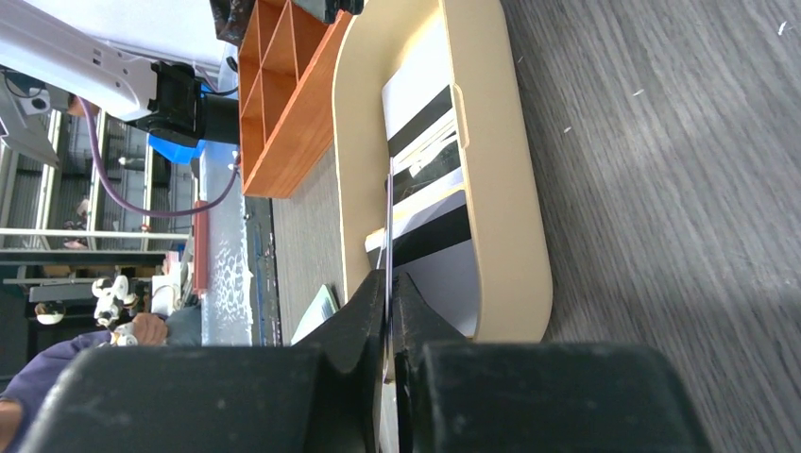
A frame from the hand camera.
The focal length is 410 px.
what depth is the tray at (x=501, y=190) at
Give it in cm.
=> 14.6 centimetres
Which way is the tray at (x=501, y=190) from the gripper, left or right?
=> right
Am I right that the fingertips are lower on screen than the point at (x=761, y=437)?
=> no
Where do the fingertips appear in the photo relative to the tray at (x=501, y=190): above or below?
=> below
